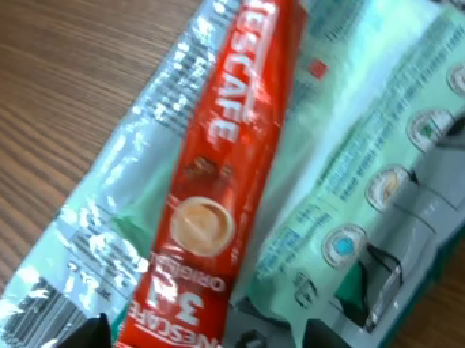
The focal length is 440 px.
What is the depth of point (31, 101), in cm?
22.2
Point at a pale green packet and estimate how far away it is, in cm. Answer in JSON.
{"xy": [464, 63], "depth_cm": 11.9}
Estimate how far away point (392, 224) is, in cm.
13.9
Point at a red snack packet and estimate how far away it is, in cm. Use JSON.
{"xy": [169, 347], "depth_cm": 12.5}
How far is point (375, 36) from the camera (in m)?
0.130
